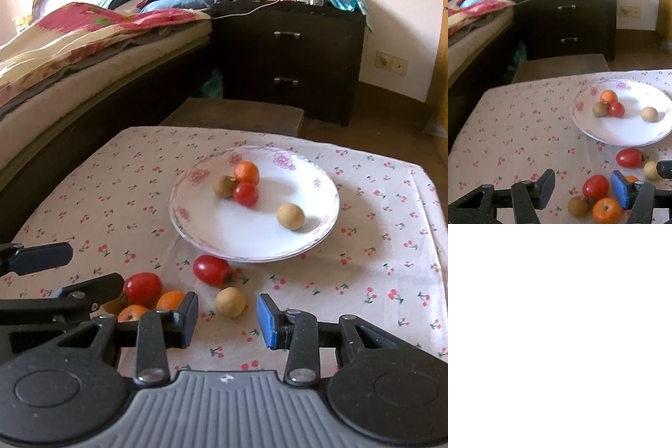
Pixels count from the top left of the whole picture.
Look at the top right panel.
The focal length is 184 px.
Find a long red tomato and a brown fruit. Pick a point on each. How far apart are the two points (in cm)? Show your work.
Long red tomato: pixel (628, 157), depth ≈ 24.5 cm
Brown fruit: pixel (578, 206), depth ≈ 20.0 cm
Offset across the image ≈ 8.5 cm
Depth offset = 24.5 − 20.0 = 4.5 cm
Total distance = √(offset across the image² + depth offset²) = √(8.5² + 4.5²) = 9.6 cm
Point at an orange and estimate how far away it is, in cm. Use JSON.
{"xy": [607, 211], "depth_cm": 19.2}
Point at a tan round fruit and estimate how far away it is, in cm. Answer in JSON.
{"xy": [650, 170], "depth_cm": 23.0}
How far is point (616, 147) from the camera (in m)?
0.29
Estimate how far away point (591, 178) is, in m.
0.22
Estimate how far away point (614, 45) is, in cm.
101.1
